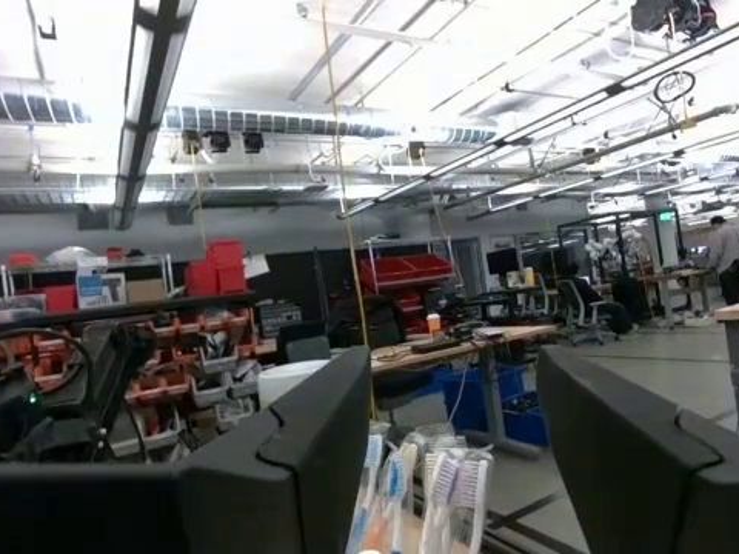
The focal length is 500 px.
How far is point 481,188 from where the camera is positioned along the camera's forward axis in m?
6.011

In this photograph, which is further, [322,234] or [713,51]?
[322,234]

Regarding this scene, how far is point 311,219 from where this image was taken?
584.5cm

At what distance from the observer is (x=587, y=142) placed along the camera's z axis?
19.118ft

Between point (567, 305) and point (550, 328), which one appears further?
point (567, 305)

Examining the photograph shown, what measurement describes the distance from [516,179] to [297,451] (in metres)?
6.312

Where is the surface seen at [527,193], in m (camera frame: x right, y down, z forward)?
(1.966, -1.043, 6.082)

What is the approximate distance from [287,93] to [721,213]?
202.77 inches

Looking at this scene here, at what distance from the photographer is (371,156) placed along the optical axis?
5501 millimetres

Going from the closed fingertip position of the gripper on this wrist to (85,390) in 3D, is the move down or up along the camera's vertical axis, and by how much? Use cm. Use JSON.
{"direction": "down", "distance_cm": 12.5}

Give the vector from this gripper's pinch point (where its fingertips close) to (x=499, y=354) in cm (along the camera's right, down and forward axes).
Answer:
(91.6, 53.7, 340.5)

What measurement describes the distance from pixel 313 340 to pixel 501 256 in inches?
150.88

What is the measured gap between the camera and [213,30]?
3.421 meters

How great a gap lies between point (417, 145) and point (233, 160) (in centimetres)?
195.0

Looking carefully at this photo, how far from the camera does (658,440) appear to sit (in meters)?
0.062

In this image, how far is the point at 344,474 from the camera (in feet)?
0.263

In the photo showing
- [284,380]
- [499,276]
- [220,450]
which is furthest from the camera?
[499,276]

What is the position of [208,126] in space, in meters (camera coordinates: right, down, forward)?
(-1.299, -1.220, 4.152)

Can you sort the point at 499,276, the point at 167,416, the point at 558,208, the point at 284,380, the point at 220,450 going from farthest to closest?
the point at 558,208
the point at 499,276
the point at 167,416
the point at 284,380
the point at 220,450

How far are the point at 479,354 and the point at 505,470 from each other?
69.7 centimetres

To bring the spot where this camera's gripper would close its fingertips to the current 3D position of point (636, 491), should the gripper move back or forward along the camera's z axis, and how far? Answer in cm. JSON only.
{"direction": "back", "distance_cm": 4.2}

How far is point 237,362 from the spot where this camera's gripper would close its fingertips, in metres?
2.293

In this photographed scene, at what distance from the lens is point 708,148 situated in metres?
5.587

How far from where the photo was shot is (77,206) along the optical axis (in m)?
5.113

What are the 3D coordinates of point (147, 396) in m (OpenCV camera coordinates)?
(-0.925, 0.499, 2.144)

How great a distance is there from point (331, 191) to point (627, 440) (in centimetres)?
573.7

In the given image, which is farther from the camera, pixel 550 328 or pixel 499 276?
pixel 499 276
